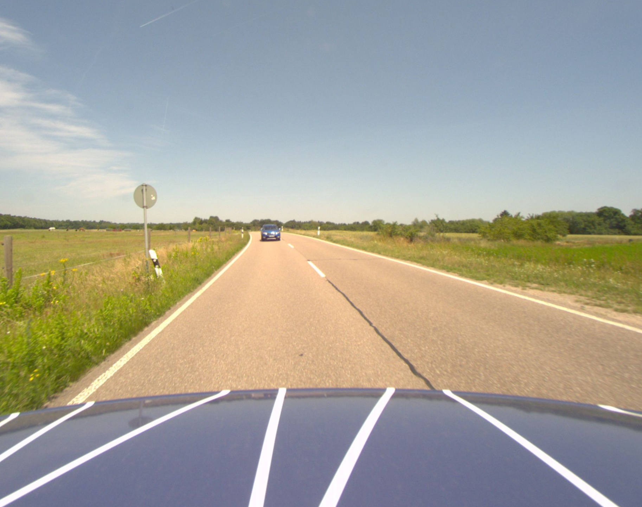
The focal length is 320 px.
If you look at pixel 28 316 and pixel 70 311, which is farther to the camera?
pixel 70 311

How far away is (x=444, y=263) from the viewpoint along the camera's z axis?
37.4ft

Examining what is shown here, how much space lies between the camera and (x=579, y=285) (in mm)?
8007

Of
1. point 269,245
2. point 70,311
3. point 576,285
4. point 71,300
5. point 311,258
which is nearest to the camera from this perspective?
point 70,311

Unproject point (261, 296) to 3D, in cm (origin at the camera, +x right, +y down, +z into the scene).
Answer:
(-146, 102, 759)

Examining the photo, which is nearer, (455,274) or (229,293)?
(229,293)

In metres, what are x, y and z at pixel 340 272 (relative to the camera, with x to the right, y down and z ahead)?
(0.57, 0.62, 10.87)

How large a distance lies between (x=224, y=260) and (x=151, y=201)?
260 inches

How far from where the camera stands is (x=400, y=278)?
958 centimetres

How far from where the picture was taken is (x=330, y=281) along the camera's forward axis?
30.3 ft

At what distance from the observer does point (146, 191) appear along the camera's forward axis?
7115 mm

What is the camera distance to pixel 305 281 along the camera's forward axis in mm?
9331

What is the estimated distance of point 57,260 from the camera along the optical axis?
1451 cm

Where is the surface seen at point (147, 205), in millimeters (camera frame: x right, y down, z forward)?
(-4186, -1147, 7141)

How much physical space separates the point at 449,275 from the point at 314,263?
5.52 meters

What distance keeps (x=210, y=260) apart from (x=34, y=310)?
8.44 metres

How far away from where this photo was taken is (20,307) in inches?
184

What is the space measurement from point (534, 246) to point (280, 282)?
36.6 m

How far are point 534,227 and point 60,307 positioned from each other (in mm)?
47069

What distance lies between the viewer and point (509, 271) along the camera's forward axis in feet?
32.3

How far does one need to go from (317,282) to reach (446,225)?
95.3ft

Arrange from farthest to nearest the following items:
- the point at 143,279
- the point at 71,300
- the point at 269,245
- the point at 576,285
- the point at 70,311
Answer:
the point at 269,245, the point at 576,285, the point at 143,279, the point at 71,300, the point at 70,311

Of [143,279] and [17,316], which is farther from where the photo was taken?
[143,279]
